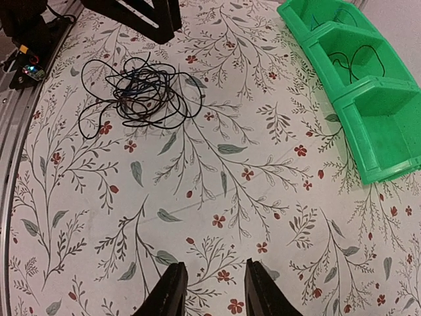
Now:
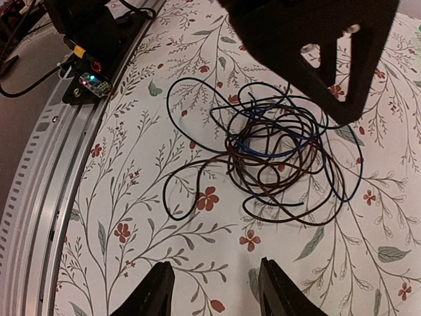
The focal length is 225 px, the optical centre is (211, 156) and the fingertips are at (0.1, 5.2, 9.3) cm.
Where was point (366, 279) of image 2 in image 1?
[211, 164]
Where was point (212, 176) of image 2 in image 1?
[108, 115]
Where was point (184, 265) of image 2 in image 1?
[93, 167]
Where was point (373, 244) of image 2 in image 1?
[214, 143]
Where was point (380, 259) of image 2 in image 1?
[220, 152]
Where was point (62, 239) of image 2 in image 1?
[14, 178]
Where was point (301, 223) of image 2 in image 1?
[161, 133]
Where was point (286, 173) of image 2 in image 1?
[152, 106]
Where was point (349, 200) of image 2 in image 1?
[192, 117]
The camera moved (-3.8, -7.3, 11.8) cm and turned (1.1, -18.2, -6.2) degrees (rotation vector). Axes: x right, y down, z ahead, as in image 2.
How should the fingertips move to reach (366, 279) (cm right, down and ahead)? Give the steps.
Match in image 1: (211, 164)
Lens distortion: too large to triangulate
Depth by eye: about 12.2 cm
Right of the camera: about 11.6 cm
Down from the camera: about 9.2 cm
Offset = (right, down, depth) - fingertips = (11.6, 9.2, 12.2) - (0.1, 5.2, 9.3) = (11.5, 4.0, 2.9) cm
Between the fingers? no
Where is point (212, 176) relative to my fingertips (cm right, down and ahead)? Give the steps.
Match in image 1: (108, 115)
Lens distortion: too large to triangulate
Depth by eye: about 18.0 cm
Right of the camera = (x - centre x) * depth / focal length = (212 - 211) * 18.0 / 225 = 0.1 cm
Down from the camera = (y - centre y) * depth / focal length = (176 - 156) * 18.0 / 225 = 1.6 cm
Offset = (right, down, depth) - fingertips = (0.1, 1.6, 18.0) - (0.1, 5.2, 9.3) = (0.0, -3.6, 8.7) cm
Between the fingers? no
